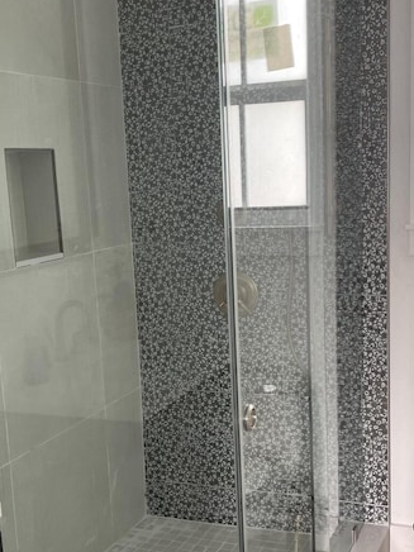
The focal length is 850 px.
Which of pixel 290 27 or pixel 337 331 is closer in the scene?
pixel 290 27

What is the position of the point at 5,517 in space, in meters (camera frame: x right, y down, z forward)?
(-0.49, 0.59, 2.03)

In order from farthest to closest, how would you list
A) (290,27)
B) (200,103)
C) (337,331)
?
(337,331), (290,27), (200,103)

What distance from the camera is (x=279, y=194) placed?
6.69 ft

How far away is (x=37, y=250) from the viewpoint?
200 centimetres

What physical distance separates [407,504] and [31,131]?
1.87 meters

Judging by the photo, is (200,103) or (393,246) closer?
(200,103)

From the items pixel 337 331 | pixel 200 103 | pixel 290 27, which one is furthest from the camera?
pixel 337 331

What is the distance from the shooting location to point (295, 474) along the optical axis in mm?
2146

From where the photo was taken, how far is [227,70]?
5.57ft

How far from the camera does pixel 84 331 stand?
6.81ft

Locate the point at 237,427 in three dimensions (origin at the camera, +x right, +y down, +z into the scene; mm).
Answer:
(64, 321, 1781)

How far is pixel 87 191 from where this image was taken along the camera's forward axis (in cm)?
197

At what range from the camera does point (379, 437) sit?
2959mm

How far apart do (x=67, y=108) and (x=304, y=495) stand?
116 cm

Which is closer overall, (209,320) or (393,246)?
(209,320)

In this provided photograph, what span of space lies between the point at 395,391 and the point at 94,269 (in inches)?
53.8

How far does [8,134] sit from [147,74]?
362 mm

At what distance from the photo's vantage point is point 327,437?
2.54 meters

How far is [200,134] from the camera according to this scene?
1.77 meters

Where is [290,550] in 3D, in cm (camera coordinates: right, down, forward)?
(21, 69, 210)

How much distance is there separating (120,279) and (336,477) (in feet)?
3.78

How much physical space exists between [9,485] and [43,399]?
23 centimetres
